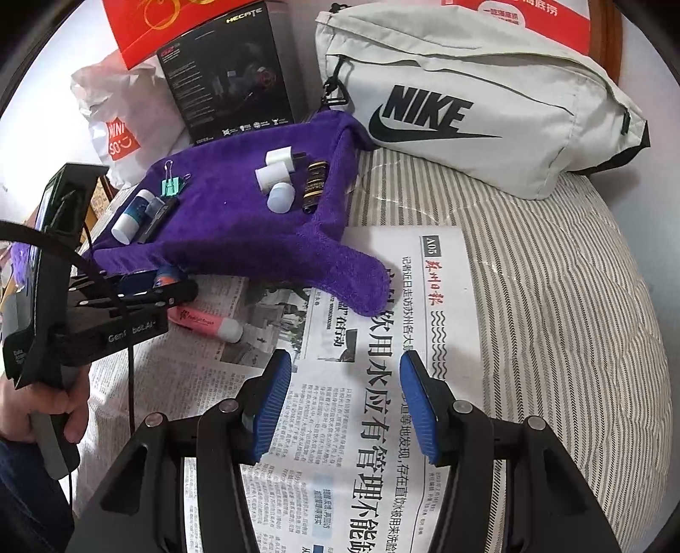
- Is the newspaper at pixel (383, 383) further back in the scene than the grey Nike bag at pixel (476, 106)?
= No
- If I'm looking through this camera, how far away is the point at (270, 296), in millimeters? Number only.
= 192
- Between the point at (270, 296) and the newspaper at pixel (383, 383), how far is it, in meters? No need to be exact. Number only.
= 0.10
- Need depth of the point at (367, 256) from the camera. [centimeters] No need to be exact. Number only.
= 17
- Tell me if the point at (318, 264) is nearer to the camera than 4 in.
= No
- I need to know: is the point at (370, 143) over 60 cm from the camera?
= No
